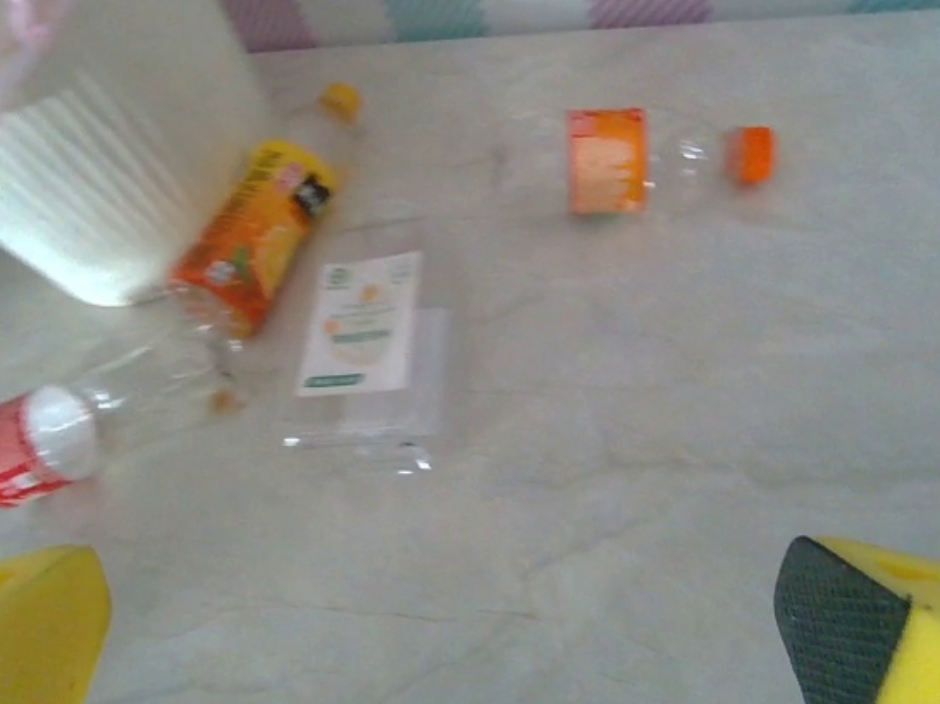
Starting your eye at the red label at pixel column 0, row 462 in the image and moving it to the orange label at pixel column 605, row 138, does your gaze move right or left?
right
Which direction, left or right in the image, do you nudge the red label at pixel column 0, row 462 to move it farther from the orange label at pixel column 605, row 138?
left
